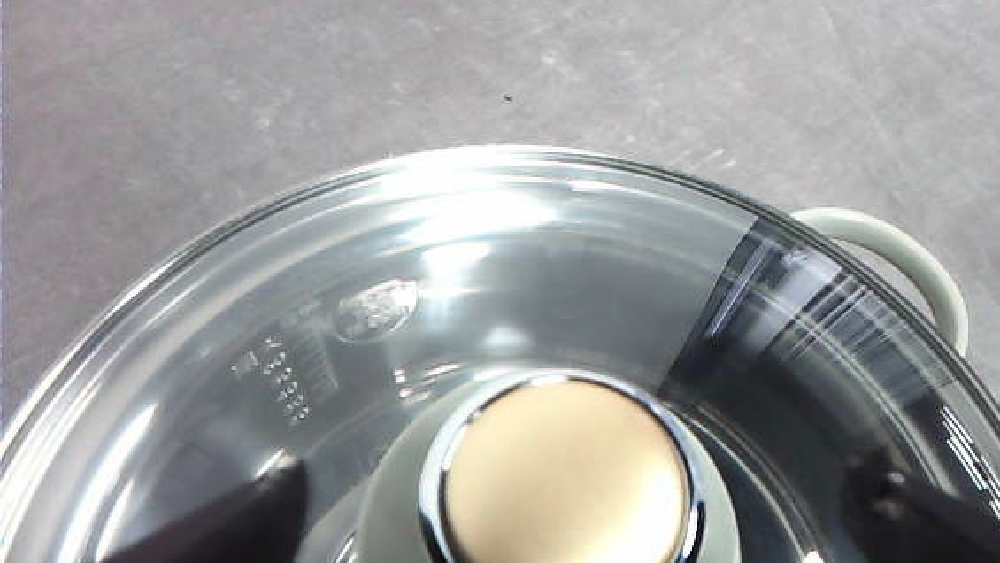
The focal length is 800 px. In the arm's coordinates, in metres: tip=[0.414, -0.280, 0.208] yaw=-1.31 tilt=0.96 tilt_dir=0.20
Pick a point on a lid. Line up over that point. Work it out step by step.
Lid: at (402, 282)
Going straight down, the gripper lands at: (577, 487)
Error right in the picture ~ -0.045 m
Error up in the picture ~ 0.087 m
Picture right, in the arm's axes = (cos(yaw), sin(yaw)) = (cos(-1.31), sin(-1.31)) = (0.258, -0.966)
Picture up, in the arm's axes = (-sin(yaw), cos(yaw)) = (0.966, 0.258)
Move = error right * picture right + error up * picture up = -0.045 * (0.258, -0.966) + 0.087 * (0.966, 0.258) = (0.072, 0.066) m
Goal = tip + move = (0.414, -0.280) + (0.072, 0.066) = (0.486, -0.214) m
Distance to move = sqrt(0.072**2 + 0.066**2) = 0.098 m
Lined up before the move (within 0.02 m)? 0.098 >= 0.02, so no
